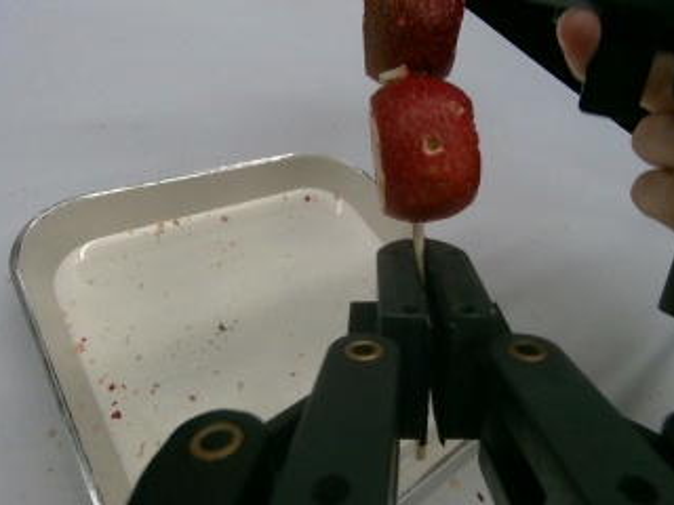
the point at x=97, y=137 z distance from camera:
230 millimetres.
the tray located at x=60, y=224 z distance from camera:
174 millimetres.
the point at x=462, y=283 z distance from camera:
84 millimetres.
